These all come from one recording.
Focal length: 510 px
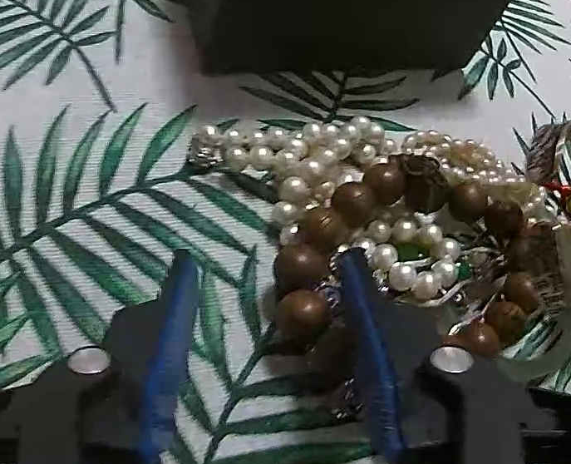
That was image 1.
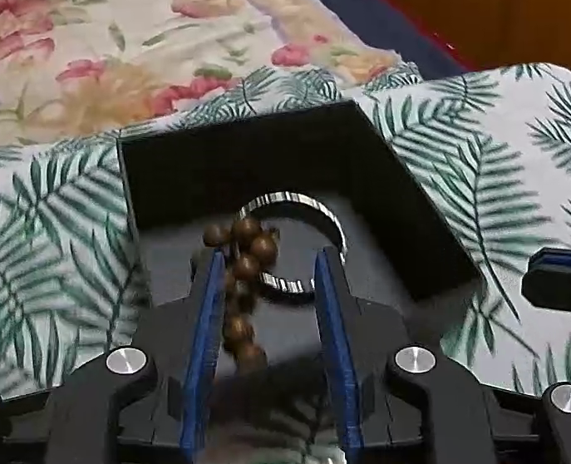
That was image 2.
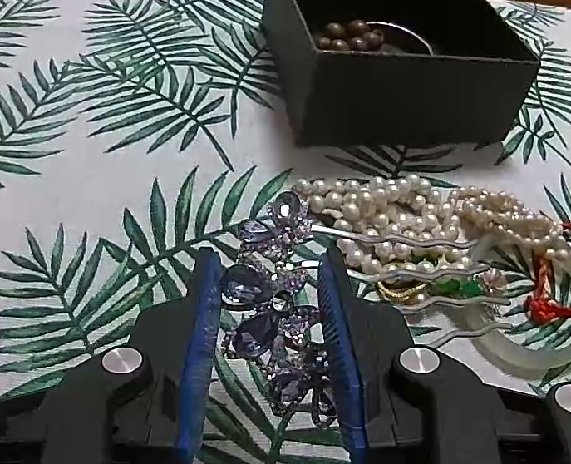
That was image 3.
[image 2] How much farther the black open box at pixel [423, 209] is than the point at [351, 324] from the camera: 0.13 m.
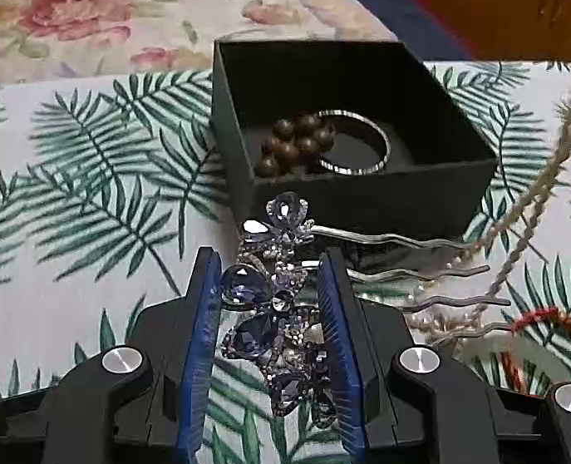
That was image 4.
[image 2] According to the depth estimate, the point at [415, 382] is 0.08 m from the camera.
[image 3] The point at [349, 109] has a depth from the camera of 0.24 m.
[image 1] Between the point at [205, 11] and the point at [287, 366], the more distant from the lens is the point at [205, 11].
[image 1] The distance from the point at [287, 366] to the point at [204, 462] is 0.04 m.
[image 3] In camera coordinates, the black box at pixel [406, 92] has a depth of 0.23 m.
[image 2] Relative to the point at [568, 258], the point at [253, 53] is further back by 0.73 m.
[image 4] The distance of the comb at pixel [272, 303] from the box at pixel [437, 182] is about 0.14 m.
